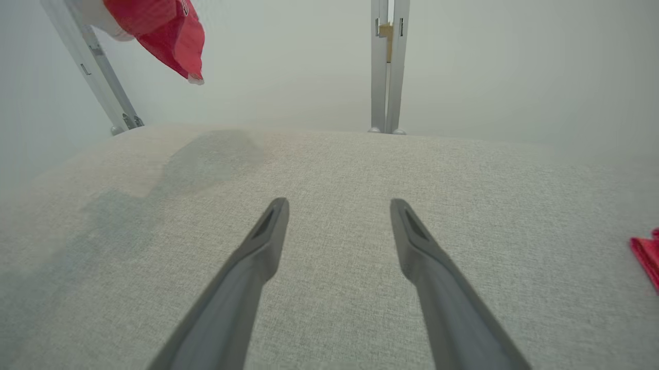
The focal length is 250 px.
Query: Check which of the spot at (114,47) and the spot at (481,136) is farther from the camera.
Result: I think the spot at (114,47).
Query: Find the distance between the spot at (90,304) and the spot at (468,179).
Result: Close to 15.4 inches.
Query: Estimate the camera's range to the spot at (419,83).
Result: Roughly 24.2 inches from the viewpoint.
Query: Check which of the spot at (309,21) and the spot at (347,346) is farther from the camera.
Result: The spot at (309,21) is the more distant one.
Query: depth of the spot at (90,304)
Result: 8.3 inches, roughly.
